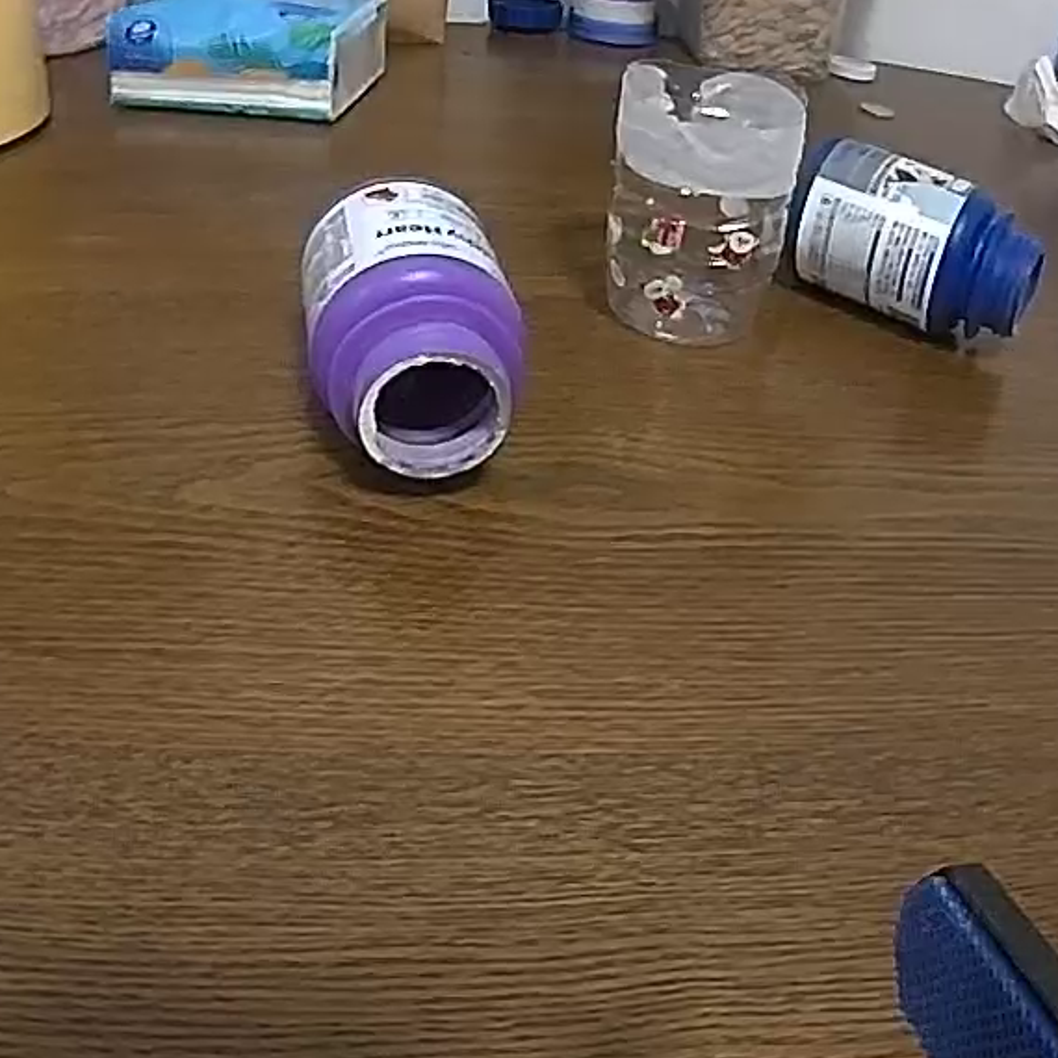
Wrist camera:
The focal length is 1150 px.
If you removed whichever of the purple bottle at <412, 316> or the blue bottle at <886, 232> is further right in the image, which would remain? The purple bottle
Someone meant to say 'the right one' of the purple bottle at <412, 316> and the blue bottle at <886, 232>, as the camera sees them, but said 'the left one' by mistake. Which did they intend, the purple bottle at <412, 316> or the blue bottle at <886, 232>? The blue bottle
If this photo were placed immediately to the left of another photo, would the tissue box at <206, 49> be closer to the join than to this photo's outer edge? No
